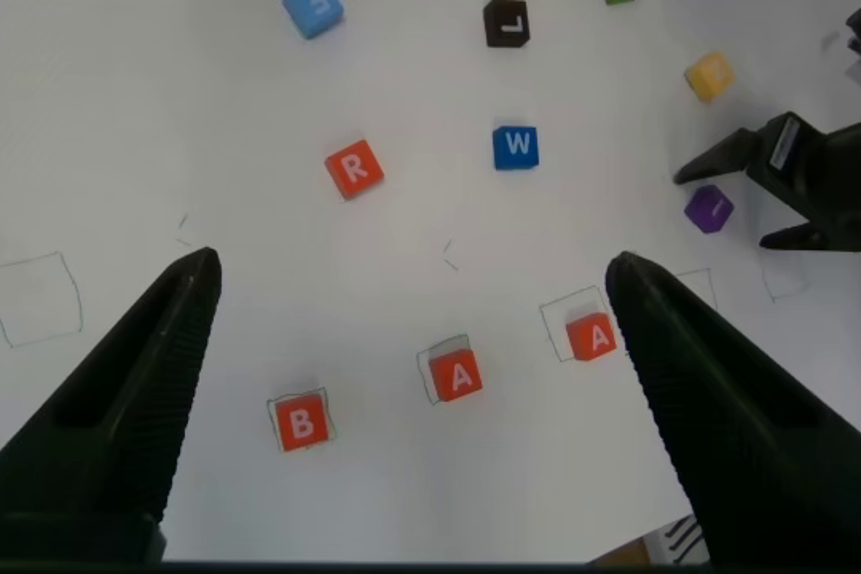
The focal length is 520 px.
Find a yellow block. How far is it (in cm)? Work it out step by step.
Pixel: (710, 75)
Edges: (692, 88), (730, 64)
Apparent size = sqrt((730 - 692)^2 + (88 - 64)^2) = 45 px
True size ≈ 3.7 cm
Distance = focal length * true size / apparent size = 520 * 3.7 / 45 = 42.8 cm
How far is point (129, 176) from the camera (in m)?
0.324
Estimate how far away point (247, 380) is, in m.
0.339
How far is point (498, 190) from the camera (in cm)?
39.3
